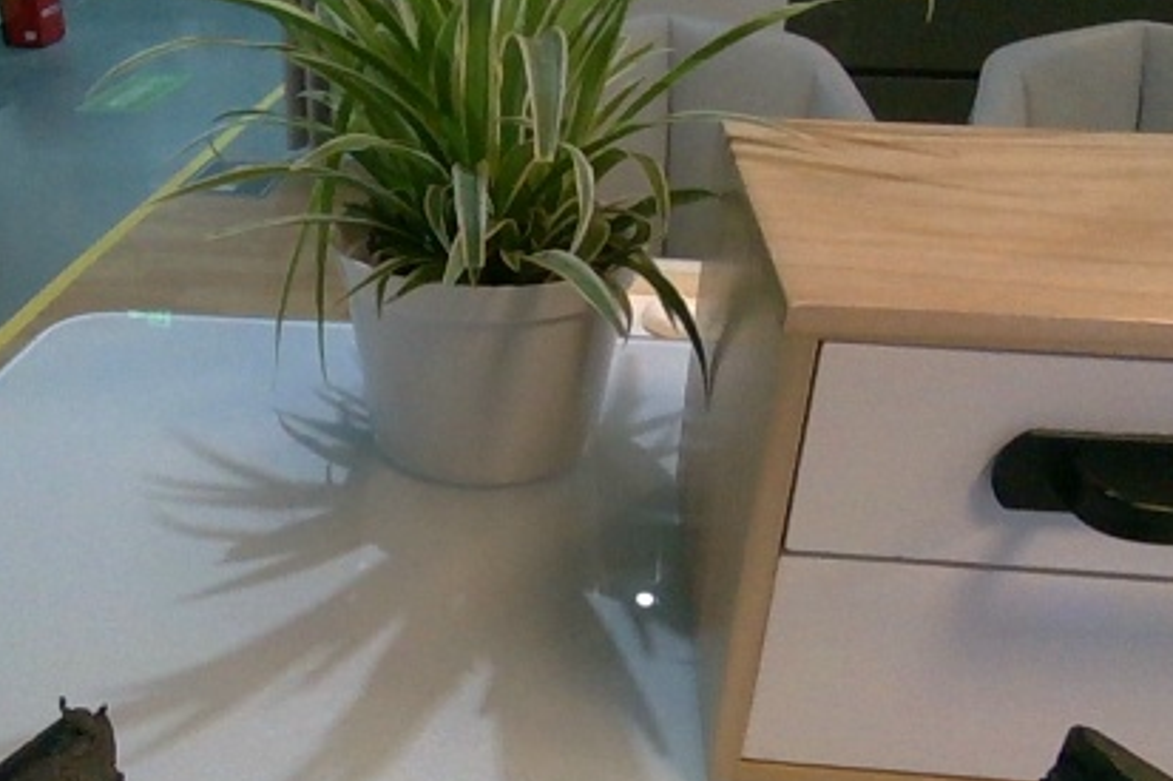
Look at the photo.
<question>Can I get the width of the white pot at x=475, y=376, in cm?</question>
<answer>Somewhere near 13.9 cm.</answer>
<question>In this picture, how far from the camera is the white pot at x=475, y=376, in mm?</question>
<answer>604 mm or so.</answer>
